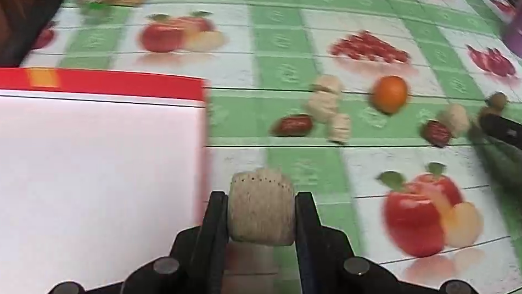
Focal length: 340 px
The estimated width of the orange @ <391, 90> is 3.0 cm.
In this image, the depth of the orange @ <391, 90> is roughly 26.6 cm.
